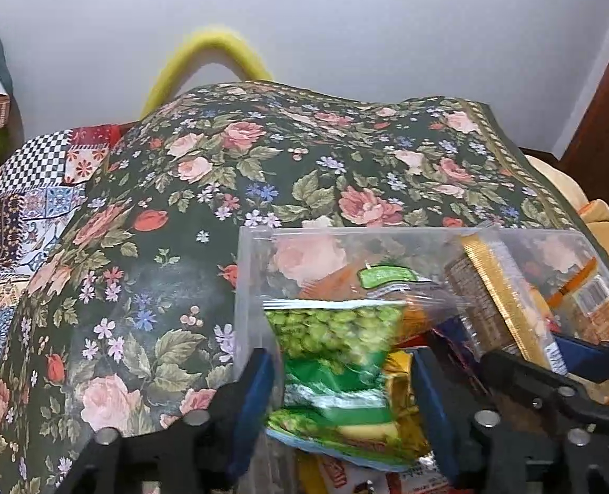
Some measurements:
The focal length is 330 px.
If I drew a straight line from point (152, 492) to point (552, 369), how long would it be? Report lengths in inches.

8.8 inches

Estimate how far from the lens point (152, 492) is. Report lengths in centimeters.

13.3 centimeters

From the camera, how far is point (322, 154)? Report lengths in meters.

0.305 meters

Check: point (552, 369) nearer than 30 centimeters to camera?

yep

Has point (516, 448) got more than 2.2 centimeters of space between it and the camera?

yep

